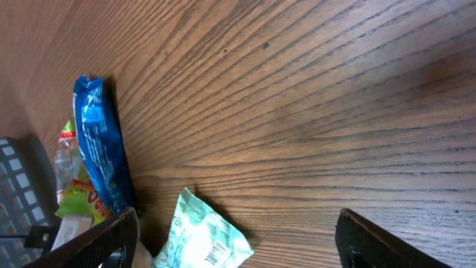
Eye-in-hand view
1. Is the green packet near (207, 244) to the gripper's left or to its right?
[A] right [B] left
[B]
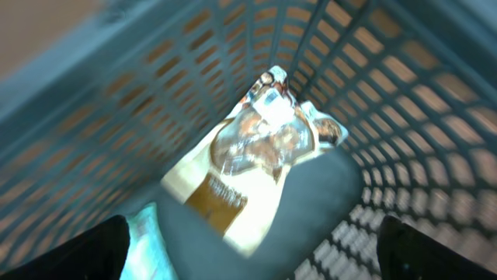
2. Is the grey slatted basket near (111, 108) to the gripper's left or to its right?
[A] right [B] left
[B]
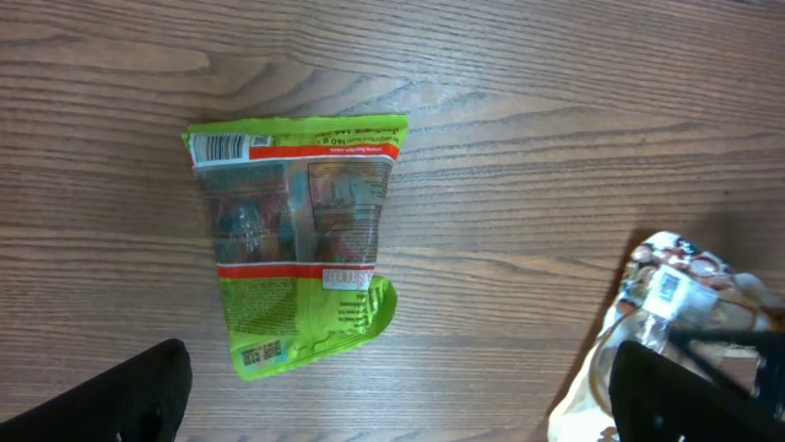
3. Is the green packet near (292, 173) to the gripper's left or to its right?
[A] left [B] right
[A]
